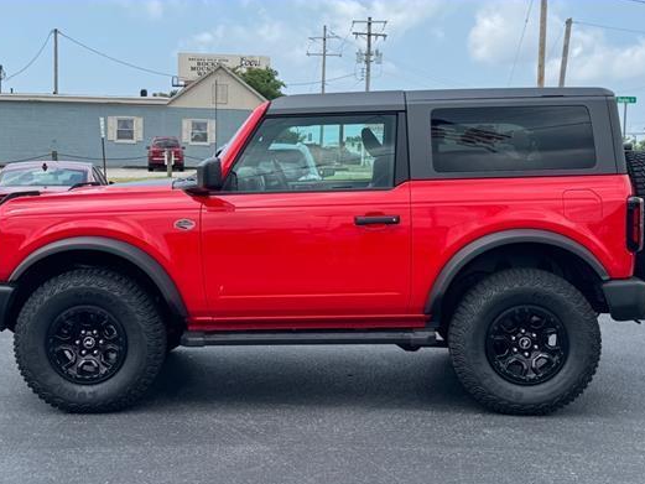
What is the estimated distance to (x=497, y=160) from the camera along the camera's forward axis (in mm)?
4773

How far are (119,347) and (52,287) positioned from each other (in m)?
0.55

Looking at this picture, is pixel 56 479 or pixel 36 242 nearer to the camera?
pixel 56 479

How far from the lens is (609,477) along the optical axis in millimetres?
3862

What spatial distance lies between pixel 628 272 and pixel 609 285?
161 mm

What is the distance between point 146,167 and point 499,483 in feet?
113

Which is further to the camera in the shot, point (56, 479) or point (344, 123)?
point (344, 123)

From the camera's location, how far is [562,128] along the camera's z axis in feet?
15.6

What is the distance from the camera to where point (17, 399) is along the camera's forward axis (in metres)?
5.13

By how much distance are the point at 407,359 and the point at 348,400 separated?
1051 millimetres

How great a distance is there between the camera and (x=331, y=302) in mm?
4765

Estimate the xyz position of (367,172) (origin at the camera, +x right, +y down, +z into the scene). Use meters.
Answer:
(0.27, -0.42, 4.81)

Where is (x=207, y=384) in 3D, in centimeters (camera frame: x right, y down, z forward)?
(-79, 98, 543)

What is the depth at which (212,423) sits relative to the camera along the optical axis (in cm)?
465

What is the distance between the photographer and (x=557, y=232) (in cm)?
464

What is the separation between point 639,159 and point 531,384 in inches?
62.6

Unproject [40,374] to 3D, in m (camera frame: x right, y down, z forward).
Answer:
(-1.72, 0.80, 4.80)

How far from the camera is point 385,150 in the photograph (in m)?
4.81

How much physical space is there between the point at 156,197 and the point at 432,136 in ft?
5.66

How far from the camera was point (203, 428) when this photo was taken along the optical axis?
4.56 metres
